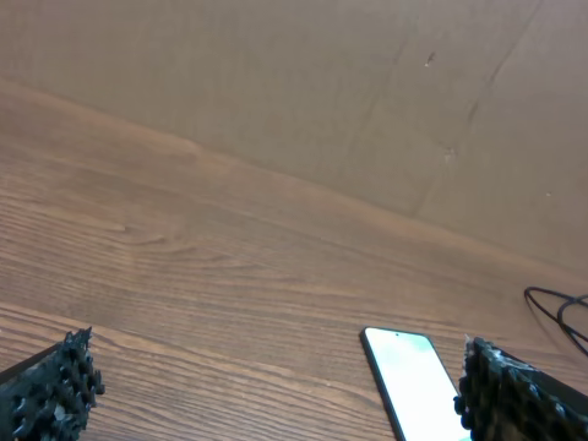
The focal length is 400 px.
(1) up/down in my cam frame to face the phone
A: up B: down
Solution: B: down
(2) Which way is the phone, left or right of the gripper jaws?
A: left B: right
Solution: B: right
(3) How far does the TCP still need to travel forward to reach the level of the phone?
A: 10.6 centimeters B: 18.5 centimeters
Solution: B: 18.5 centimeters
